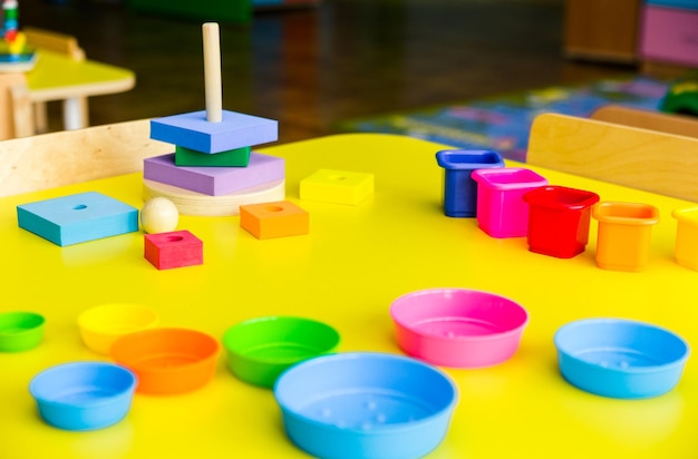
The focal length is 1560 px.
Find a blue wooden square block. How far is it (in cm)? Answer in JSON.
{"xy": [214, 132], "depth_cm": 113.1}
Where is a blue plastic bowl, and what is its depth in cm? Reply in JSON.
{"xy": [620, 358], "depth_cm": 87.9}
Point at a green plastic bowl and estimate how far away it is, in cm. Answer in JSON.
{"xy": [274, 347], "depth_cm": 88.9}
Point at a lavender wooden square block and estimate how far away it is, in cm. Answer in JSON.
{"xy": [214, 174], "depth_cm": 114.0}
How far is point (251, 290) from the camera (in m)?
0.981
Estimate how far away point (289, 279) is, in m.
1.003
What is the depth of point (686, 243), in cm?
103.5
